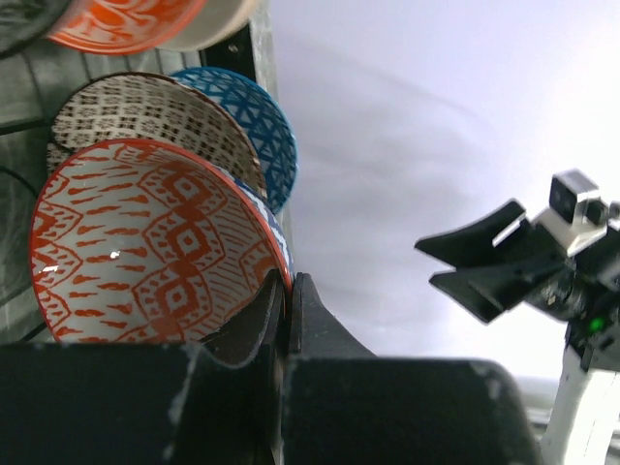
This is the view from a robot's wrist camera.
What's nearer the camera in this picture, point x=63, y=272 or point x=19, y=210?
[a] point x=63, y=272
[b] point x=19, y=210
[a] point x=63, y=272
How far does point x=352, y=163 lie from the point of view of this shot?
[a] 1204 mm
[b] 374 mm
[c] 671 mm
[c] 671 mm
the camera and point x=281, y=18 more than 900 mm apart?
[a] Yes
[b] No
[b] No
What's the distance from my viewpoint to point x=132, y=326?
[a] 243 mm
[b] 167 mm
[b] 167 mm
Guess how far point x=320, y=442 is from the lens.
[a] 29 mm
[b] 5 mm
[c] 9 mm
[d] 17 mm
[a] 29 mm
From this vantage point, how far off is point x=81, y=340?
[a] 107 mm
[b] 159 mm
[b] 159 mm
What's the 3D distance point x=132, y=326 to point x=320, y=442?
[a] 90 mm
[b] 50 mm
[c] 160 mm
[d] 28 mm
[c] 160 mm
